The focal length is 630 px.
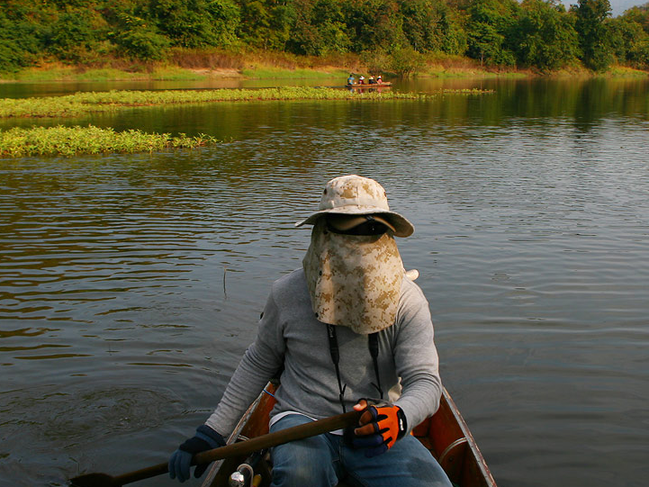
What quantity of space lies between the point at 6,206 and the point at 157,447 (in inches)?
331

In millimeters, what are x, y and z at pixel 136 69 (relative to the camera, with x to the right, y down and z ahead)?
(-15275, -14142, 52552)

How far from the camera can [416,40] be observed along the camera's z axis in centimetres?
7420

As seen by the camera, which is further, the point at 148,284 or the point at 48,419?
the point at 148,284

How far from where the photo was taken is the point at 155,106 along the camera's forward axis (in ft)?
95.2

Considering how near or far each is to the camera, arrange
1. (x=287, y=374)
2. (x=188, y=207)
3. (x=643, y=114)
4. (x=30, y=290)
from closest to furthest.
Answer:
(x=287, y=374)
(x=30, y=290)
(x=188, y=207)
(x=643, y=114)

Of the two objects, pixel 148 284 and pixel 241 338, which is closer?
pixel 241 338

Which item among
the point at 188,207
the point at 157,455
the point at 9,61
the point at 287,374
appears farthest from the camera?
the point at 9,61

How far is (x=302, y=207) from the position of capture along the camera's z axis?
1199cm

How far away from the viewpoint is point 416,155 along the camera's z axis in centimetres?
1817

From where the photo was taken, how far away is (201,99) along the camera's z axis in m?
32.4

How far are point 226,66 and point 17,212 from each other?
158 ft

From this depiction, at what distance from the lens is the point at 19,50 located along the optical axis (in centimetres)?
4995

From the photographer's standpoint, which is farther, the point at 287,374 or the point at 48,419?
the point at 48,419

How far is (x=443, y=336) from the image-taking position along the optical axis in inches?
254

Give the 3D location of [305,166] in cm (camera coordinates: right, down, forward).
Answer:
(-47, -198, 1622)

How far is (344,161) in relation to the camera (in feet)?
55.0

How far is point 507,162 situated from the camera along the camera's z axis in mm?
17122

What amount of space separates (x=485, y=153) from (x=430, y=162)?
2532 mm

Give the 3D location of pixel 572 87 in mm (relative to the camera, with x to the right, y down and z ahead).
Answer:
(21697, -13644, 54481)

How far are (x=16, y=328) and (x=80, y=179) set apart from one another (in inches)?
314

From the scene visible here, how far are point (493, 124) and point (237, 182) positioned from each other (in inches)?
602

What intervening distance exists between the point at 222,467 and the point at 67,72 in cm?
5291
